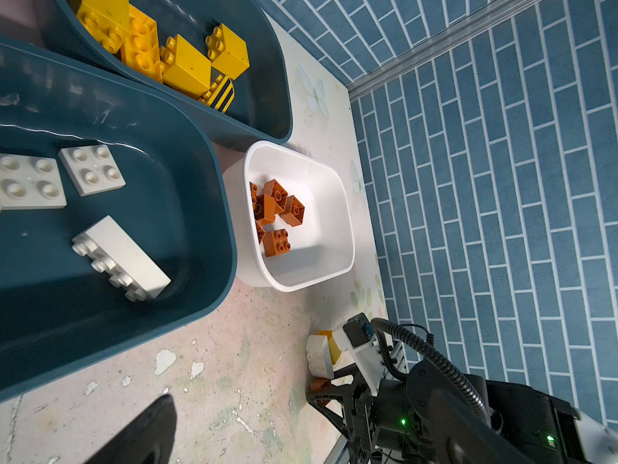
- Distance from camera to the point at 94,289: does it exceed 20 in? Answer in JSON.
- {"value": false}
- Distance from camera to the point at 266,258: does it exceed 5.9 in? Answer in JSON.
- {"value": true}
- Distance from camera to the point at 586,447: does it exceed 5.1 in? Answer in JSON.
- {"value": true}
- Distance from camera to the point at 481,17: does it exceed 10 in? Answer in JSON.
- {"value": true}
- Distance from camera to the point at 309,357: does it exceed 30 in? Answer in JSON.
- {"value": false}
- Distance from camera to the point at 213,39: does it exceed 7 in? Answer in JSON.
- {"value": true}
